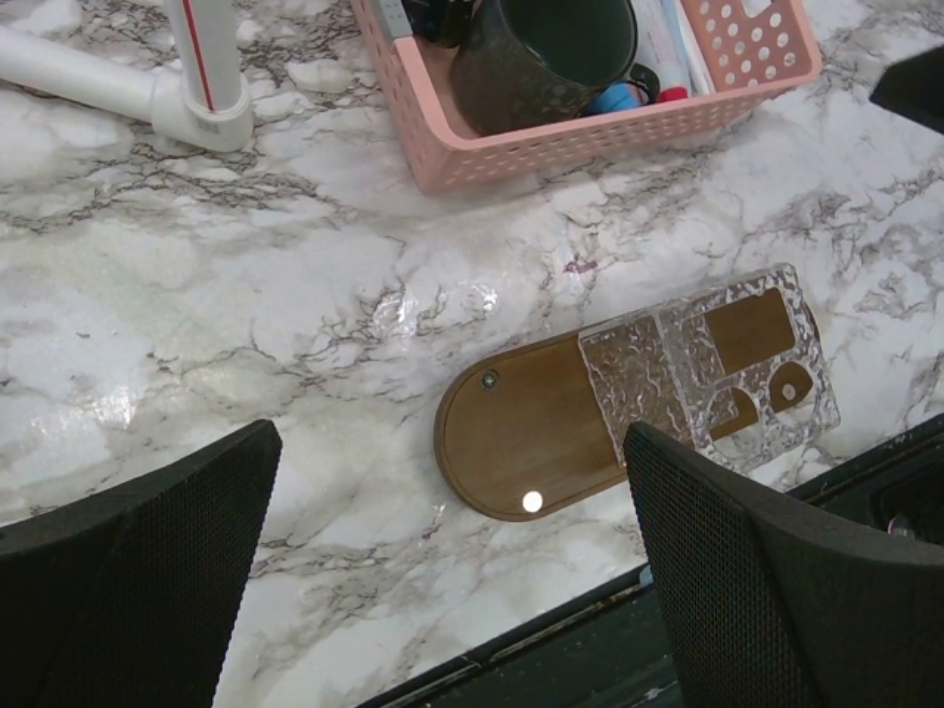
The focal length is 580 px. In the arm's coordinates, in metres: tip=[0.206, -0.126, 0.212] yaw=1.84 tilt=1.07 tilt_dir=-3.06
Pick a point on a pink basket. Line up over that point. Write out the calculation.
Pink basket: pixel (758, 58)
Where the gripper would land: (353, 448)
Offset right in the picture ≈ 0.277 m
Offset up in the picture ≈ 0.285 m
Picture right, in the arm's axes = (cos(yaw), sin(yaw)) = (cos(1.84), sin(1.84)) = (-0.266, 0.964)
Picture up, in the arm's axes = (-sin(yaw), cos(yaw)) = (-0.964, -0.266)
Move = offset right · picture right + offset up · picture up = 0.277 · (-0.266, 0.964) + 0.285 · (-0.964, -0.266) = (-0.348, 0.191) m
New position = tip + move = (0.206, -0.126) + (-0.348, 0.191) = (-0.142, 0.065) m
Length of the move = √((-0.348)² + 0.191²) = 0.397 m
Lined up already (within 0.02 m)? 0.397 ≥ 0.02, so no
